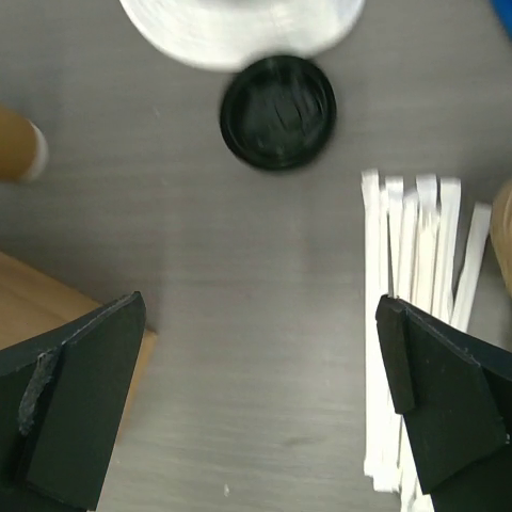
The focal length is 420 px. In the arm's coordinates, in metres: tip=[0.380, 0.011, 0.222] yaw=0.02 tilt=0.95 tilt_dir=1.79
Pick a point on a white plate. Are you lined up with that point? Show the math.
White plate: at (210, 34)
Where the gripper would land if it went straight down: (328, 289)
Gap right in the picture ≈ -0.095 m
Gap up in the picture ≈ 0.213 m
Picture right, in the arm's axes = (cos(yaw), sin(yaw)) = (cos(0.02), sin(0.02)) = (1.000, 0.020)
Picture up, in the arm's axes = (-sin(yaw), cos(yaw)) = (-0.020, 1.000)
Move = gap right * picture right + gap up * picture up = -0.095 * (1.000, 0.020) + 0.213 * (-0.020, 1.000) = (-0.099, 0.211) m
New position = tip + move = (0.380, 0.011) + (-0.099, 0.211) = (0.281, 0.222) m
Distance to move = sqrt((-0.099)^2 + 0.211^2) = 0.233 m
Lined up (within 0.02 m)? 0.233 >= 0.02, so no
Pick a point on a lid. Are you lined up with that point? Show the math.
Lid: at (277, 116)
Where the gripper would land if it went straight down: (328, 289)
Gap right in the picture ≈ -0.037 m
Gap up in the picture ≈ 0.139 m
Picture right, in the arm's axes = (cos(yaw), sin(yaw)) = (cos(0.02), sin(0.02)) = (1.000, 0.020)
Picture up, in the arm's axes = (-sin(yaw), cos(yaw)) = (-0.020, 1.000)
Move = gap right * picture right + gap up * picture up = -0.037 * (1.000, 0.020) + 0.139 * (-0.020, 1.000) = (-0.040, 0.138) m
New position = tip + move = (0.380, 0.011) + (-0.040, 0.138) = (0.340, 0.149) m
Distance to move = sqrt((-0.040)^2 + 0.138^2) = 0.144 m
Lined up (within 0.02 m)? 0.144 >= 0.02, so no
